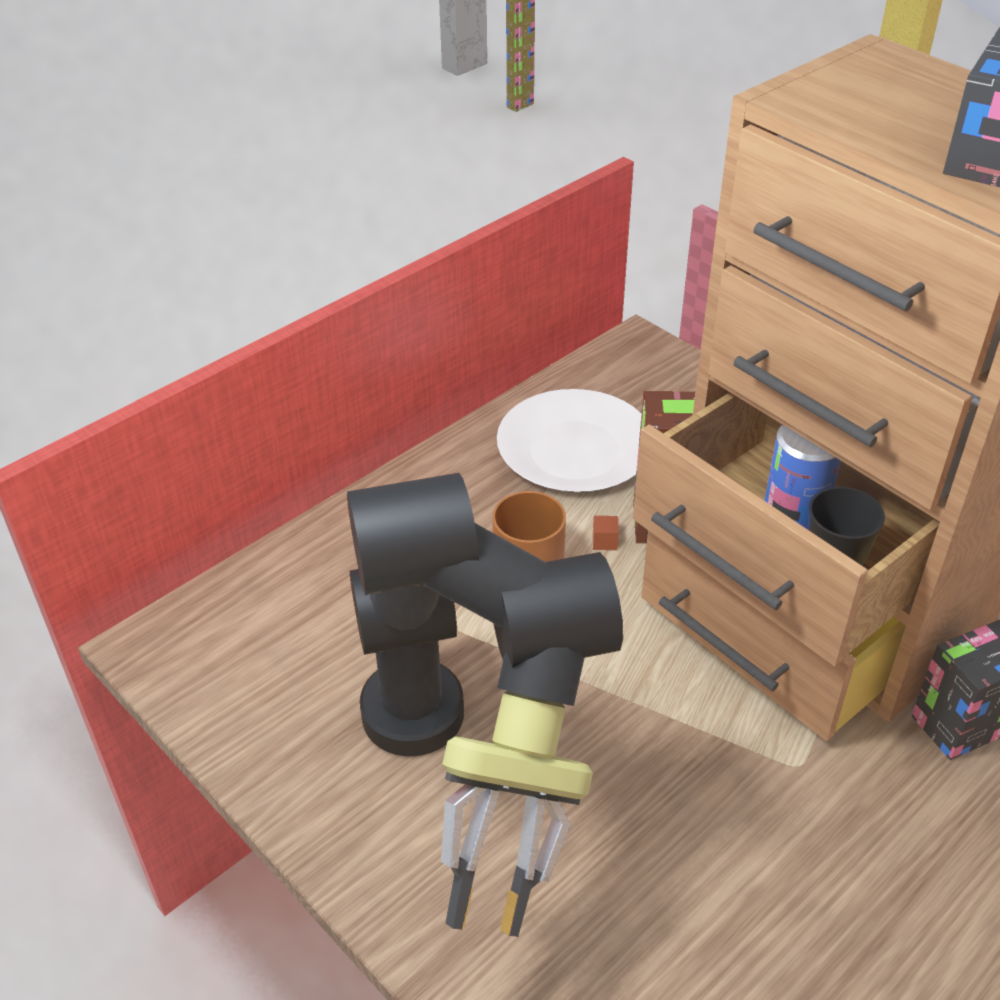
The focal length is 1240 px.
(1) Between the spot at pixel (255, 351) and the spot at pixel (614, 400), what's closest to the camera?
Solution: The spot at pixel (255, 351).
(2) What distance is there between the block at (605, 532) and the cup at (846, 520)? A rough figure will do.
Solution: 1 foot.
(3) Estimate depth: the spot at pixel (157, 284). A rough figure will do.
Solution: 10 feet.
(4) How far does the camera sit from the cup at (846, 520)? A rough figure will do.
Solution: 4 feet.
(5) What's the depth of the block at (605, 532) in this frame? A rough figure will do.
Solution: 5 feet.
